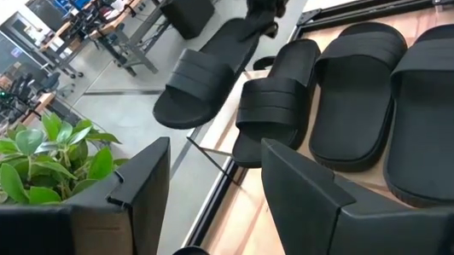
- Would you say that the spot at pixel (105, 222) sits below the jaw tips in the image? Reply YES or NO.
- YES
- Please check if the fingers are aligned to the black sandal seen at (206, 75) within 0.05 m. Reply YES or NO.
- YES
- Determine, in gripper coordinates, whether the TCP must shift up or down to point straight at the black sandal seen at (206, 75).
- down
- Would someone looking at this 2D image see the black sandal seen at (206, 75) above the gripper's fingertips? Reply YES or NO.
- YES
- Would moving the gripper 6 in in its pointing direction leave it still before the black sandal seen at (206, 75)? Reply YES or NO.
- YES
